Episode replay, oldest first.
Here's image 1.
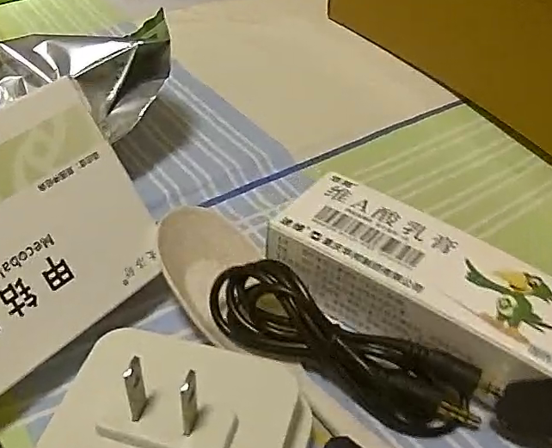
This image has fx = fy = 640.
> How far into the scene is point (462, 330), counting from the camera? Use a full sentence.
Judging by eye, point (462, 330) is 17.5 centimeters from the camera.
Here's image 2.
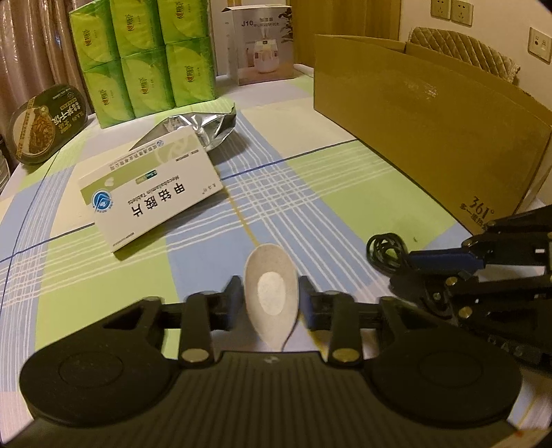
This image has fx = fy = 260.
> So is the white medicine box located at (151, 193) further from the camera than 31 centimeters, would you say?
No.
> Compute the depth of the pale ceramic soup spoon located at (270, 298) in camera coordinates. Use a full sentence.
The pale ceramic soup spoon located at (270, 298) has a depth from the camera of 15.0 centimeters.
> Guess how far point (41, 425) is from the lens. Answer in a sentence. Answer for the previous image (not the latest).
The distance between the camera and point (41, 425) comes out to 16.6 centimeters.
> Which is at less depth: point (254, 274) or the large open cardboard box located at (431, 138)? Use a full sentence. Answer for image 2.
Of point (254, 274) and the large open cardboard box located at (431, 138), nearest the camera position is point (254, 274).
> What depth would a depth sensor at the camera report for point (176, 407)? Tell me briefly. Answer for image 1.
The camera depth at point (176, 407) is 14.1 centimeters.
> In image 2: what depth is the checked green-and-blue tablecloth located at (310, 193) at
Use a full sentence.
The camera is separated from the checked green-and-blue tablecloth located at (310, 193) by 24.2 centimeters.
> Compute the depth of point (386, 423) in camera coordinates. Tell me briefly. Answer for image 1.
In camera coordinates, point (386, 423) has a depth of 17.6 centimeters.
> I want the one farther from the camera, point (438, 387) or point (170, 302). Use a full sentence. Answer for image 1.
Between point (438, 387) and point (170, 302), the one lying at greater depth is point (170, 302).
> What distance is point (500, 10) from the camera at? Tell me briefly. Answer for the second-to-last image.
The distance from the camera to point (500, 10) is 28.0 centimeters.
